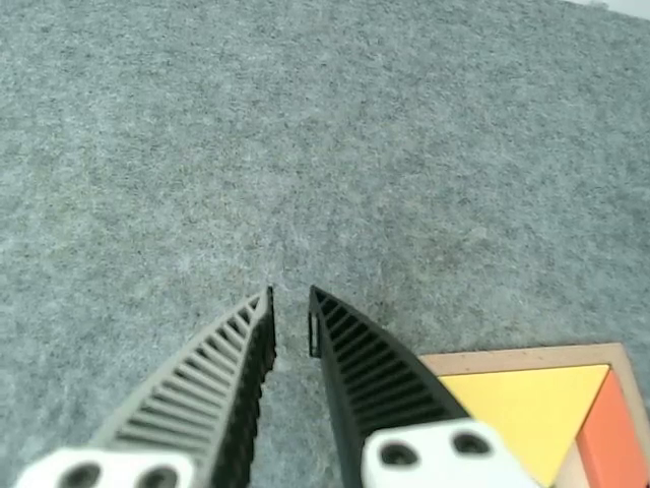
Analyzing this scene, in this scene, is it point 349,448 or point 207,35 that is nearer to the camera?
point 349,448

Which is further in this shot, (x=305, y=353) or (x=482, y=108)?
(x=482, y=108)

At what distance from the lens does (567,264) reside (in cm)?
25.4

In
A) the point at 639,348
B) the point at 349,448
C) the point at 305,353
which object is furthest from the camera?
the point at 639,348

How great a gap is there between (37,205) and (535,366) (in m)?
0.25

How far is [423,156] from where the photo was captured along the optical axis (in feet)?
0.88

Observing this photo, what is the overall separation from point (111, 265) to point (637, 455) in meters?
0.26

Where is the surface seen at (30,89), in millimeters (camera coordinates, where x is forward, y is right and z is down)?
(244, -156, -82)

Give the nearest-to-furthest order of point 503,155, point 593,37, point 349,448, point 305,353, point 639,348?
point 349,448 < point 305,353 < point 639,348 < point 503,155 < point 593,37

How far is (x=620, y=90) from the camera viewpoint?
1.053 ft

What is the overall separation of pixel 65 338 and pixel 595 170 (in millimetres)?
306

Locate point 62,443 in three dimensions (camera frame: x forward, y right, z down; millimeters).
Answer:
(180, -102, 78)

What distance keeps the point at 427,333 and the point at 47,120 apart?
22.2cm

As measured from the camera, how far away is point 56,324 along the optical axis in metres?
0.20

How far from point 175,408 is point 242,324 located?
30 mm

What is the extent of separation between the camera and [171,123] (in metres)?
0.25

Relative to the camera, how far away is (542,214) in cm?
26.5

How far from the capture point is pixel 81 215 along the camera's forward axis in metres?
0.22

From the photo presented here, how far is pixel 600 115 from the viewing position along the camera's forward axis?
30.8cm

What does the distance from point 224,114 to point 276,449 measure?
0.18 metres

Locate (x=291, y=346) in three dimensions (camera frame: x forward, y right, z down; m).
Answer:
(0.210, -0.014, 0.046)

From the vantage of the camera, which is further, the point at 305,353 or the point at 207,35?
the point at 207,35

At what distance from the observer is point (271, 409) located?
0.20 metres
